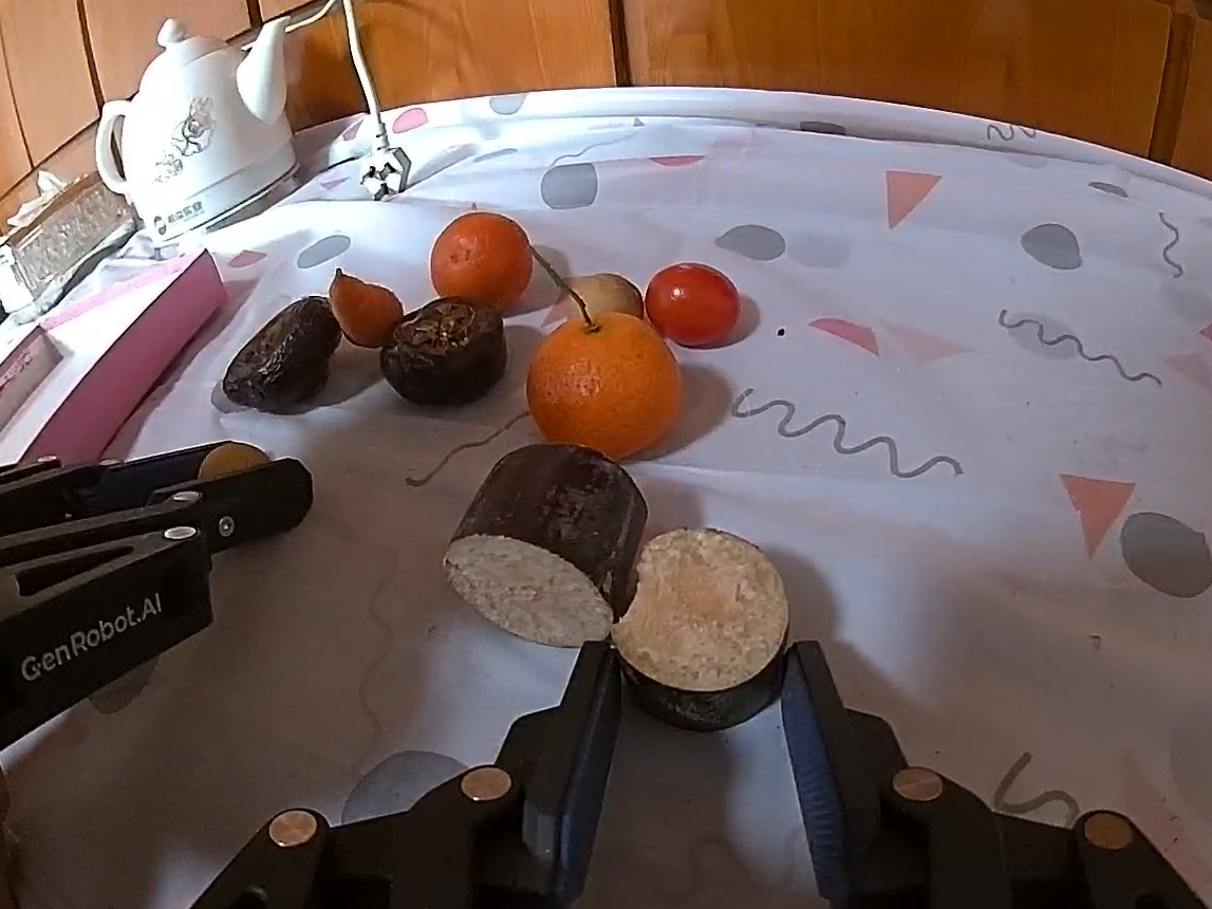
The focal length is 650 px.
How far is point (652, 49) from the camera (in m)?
0.383
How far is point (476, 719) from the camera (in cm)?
11.6
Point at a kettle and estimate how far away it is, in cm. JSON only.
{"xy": [199, 143], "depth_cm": 32.0}
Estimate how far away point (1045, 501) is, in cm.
15.4
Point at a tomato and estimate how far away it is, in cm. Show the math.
Location: (692, 304)
Opposite edges: (645, 304), (740, 304)
Apparent span = 740 − 645 = 95 px
True span ≈ 3.0 cm
Distance from the camera = focal length × true span ÷ apparent span = 650 × 3.0 ÷ 95 = 20.5 cm
